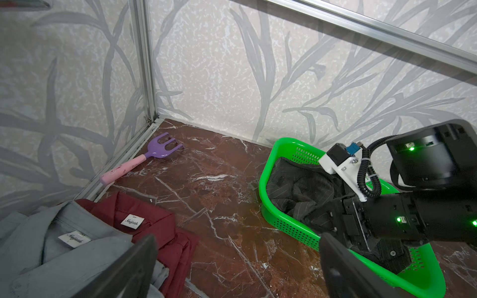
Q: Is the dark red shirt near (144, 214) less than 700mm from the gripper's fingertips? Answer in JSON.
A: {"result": true}
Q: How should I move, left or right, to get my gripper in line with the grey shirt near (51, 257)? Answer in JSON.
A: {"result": "left"}
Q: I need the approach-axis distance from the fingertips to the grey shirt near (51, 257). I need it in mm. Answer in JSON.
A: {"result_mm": 79}
